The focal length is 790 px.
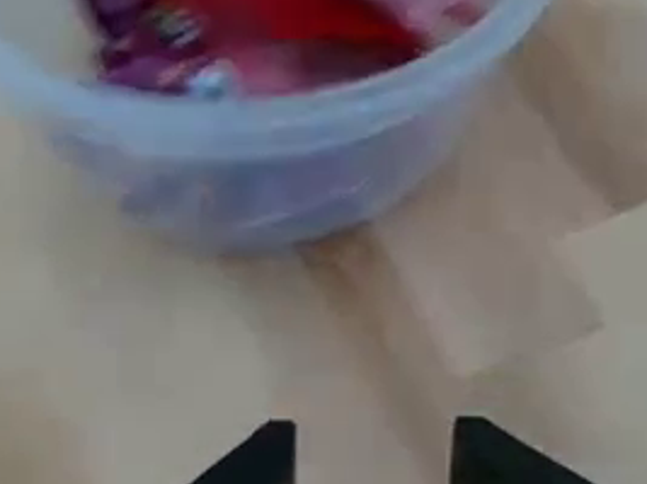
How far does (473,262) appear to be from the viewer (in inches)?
8.63

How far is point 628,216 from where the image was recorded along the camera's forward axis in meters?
0.230

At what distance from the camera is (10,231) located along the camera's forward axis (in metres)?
0.225

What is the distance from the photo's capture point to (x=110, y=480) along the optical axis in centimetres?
18.1

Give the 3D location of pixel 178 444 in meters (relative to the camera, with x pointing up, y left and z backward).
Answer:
(-0.049, 0.035, -0.187)

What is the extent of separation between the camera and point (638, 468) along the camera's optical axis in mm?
184

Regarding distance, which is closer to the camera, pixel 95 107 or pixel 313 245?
pixel 95 107

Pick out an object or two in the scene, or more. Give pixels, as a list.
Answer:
- clear bowl (20, 66)

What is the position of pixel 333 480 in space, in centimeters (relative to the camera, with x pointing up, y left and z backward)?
(-5.6, -0.2, -18.2)

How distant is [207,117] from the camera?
6.45 inches

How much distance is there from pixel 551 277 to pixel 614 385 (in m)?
0.035

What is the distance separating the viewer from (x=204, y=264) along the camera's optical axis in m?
0.218

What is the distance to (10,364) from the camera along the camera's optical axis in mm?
199

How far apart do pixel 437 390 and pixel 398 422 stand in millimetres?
13

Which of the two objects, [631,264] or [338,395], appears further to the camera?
[631,264]

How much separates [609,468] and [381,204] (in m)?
0.091

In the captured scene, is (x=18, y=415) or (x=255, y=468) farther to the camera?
(x=18, y=415)

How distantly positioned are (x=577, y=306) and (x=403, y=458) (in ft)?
0.214
